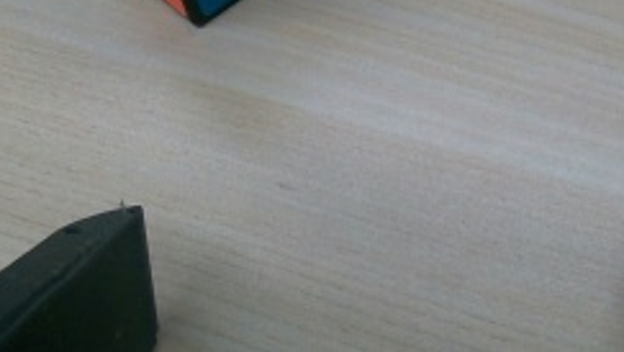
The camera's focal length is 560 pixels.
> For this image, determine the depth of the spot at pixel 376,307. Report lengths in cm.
About 9.9cm from the camera.
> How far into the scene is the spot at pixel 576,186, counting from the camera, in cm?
It's roughly 10.6cm from the lens.
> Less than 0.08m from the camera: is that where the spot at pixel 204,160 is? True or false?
False.
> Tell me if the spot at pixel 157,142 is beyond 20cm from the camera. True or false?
False.
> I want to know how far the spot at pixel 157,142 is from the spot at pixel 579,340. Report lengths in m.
Around 0.090m.
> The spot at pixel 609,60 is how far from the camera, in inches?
4.7in from the camera.
